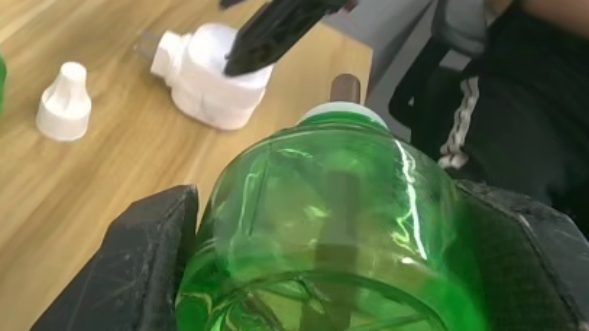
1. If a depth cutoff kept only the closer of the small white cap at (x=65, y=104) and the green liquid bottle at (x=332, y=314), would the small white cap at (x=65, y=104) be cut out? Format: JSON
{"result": "yes"}
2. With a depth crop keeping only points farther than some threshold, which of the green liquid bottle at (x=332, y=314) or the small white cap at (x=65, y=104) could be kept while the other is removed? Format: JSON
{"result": "the small white cap"}
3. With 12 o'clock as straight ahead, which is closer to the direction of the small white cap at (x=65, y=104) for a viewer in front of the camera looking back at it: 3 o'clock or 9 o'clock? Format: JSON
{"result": "3 o'clock"}
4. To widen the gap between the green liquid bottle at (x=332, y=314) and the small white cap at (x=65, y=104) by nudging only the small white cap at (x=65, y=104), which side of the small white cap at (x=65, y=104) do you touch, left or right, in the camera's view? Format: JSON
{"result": "right"}
